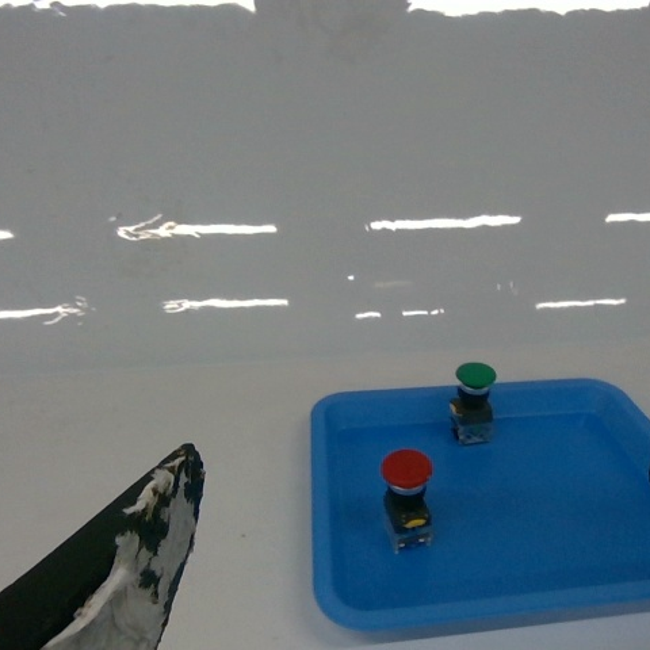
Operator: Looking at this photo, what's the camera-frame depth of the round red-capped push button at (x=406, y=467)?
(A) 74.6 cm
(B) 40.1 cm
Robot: B
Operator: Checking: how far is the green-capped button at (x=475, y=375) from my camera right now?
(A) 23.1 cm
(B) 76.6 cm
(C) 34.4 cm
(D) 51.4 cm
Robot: D
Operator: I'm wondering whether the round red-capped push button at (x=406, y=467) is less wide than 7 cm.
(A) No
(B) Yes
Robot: B
